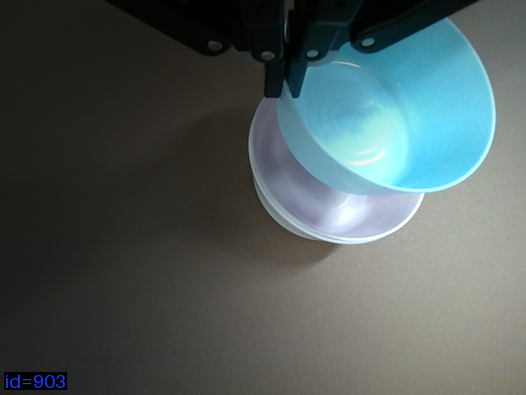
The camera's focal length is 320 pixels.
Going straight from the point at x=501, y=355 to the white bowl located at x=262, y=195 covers 0.207 metres.
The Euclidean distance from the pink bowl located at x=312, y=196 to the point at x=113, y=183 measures 0.136 metres.
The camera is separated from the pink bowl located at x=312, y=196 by 0.223 metres.
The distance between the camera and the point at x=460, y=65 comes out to 0.169 metres.
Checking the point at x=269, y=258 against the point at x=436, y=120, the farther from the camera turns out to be the point at x=269, y=258.
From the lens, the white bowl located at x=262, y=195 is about 0.222 metres away.
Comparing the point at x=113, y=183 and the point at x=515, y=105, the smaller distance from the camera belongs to the point at x=113, y=183.
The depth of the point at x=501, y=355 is 0.227 metres.
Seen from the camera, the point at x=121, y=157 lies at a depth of 0.220 metres.
